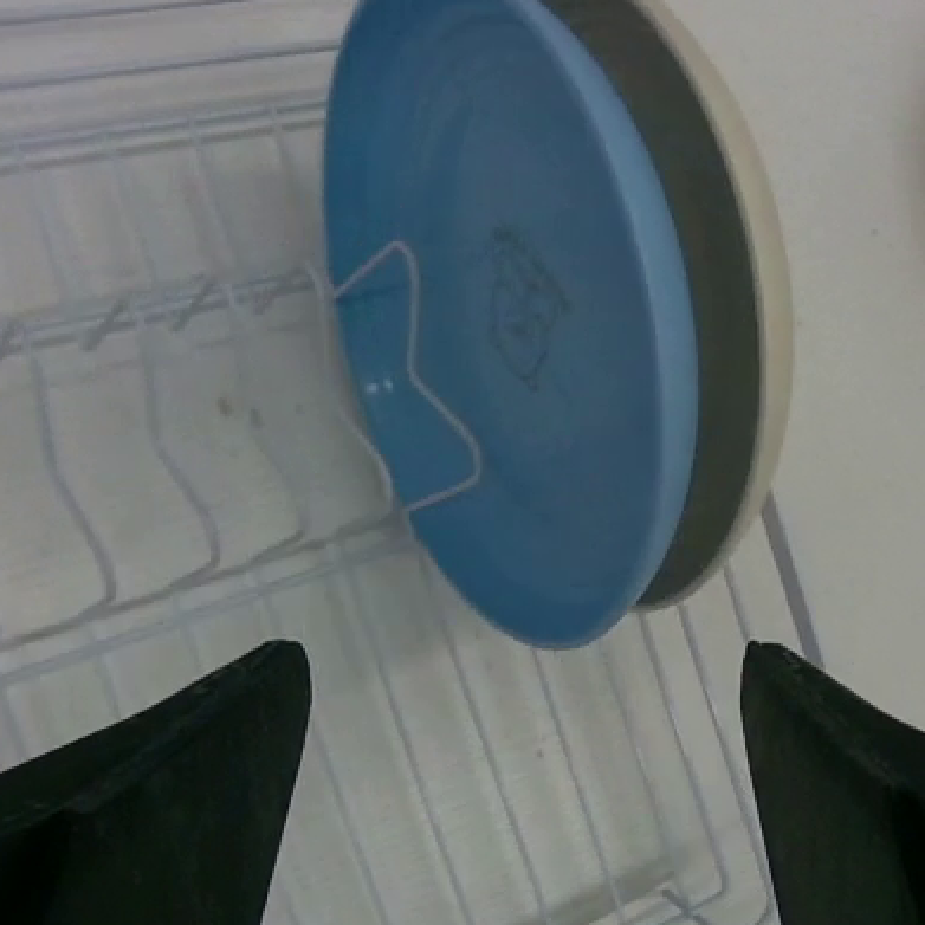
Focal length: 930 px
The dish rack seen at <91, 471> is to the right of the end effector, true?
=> no
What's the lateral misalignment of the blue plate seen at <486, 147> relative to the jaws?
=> left by 14 millimeters
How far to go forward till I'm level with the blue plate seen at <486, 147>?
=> 172 millimeters
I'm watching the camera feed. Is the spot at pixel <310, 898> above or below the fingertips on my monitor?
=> below
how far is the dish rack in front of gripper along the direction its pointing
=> 152 millimeters
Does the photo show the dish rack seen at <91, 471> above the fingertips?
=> yes
